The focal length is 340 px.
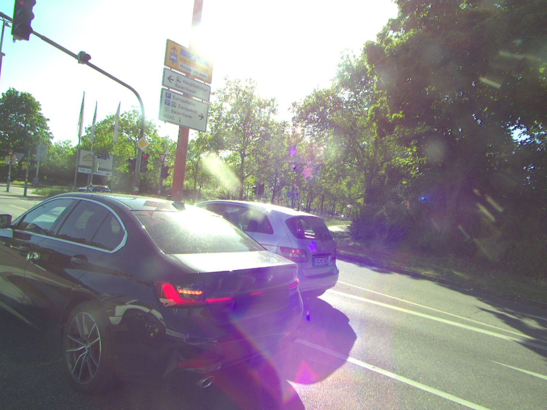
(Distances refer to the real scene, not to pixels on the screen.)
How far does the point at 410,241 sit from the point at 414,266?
3364mm

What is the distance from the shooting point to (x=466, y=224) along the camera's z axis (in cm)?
1330

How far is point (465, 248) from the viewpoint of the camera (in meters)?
12.6

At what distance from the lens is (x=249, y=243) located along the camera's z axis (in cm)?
349

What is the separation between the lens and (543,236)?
11409mm

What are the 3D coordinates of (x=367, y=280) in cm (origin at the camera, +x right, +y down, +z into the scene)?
(260, 201, 908)

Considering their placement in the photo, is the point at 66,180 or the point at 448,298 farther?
the point at 66,180

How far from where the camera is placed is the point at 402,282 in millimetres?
9472

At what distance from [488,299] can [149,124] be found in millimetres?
39732

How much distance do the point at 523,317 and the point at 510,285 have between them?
356cm

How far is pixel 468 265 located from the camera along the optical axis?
467 inches

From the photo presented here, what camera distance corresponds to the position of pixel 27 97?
5831 cm

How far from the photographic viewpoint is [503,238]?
1199cm

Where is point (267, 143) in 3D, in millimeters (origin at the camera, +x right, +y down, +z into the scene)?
(-616, -6478, 37193)

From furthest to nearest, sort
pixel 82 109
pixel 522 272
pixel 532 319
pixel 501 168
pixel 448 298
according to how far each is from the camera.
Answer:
pixel 82 109, pixel 501 168, pixel 522 272, pixel 448 298, pixel 532 319

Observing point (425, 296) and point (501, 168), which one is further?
point (501, 168)

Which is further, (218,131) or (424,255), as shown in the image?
(218,131)

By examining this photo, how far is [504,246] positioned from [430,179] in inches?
133

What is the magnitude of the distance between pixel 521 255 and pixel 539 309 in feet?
11.8

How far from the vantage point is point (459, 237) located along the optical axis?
13.7 meters

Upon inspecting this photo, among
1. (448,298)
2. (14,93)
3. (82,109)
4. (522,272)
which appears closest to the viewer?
(448,298)

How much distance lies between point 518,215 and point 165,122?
44.6ft

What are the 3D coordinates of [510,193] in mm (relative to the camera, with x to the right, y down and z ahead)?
(10566, -500, 14358)
